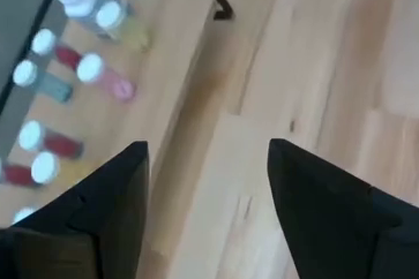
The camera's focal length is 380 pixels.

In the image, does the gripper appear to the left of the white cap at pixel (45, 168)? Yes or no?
No
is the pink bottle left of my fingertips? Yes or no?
Yes
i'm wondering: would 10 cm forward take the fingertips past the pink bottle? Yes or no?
No
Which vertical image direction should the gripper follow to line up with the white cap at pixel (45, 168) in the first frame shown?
Down
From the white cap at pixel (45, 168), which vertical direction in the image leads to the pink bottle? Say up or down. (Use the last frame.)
Up
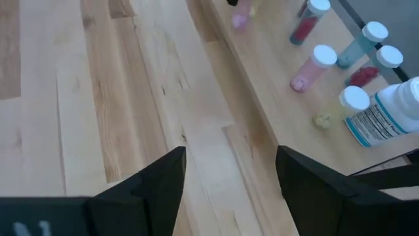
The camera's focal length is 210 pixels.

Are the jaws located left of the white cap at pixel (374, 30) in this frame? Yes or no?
Yes
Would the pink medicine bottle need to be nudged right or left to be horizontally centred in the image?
Left
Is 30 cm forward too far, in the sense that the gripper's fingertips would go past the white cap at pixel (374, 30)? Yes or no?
Yes
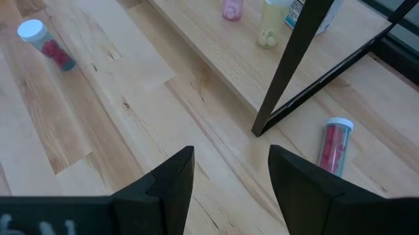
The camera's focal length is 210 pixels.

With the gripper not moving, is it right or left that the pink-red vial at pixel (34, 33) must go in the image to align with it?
Right
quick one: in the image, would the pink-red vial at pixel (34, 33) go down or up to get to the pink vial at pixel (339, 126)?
Down
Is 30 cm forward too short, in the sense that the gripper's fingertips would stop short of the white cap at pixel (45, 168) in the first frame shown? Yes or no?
No
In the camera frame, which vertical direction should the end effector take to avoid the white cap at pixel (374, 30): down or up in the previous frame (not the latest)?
Down
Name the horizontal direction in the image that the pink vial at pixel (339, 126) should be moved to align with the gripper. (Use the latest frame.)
Left
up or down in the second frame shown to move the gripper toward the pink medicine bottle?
Up
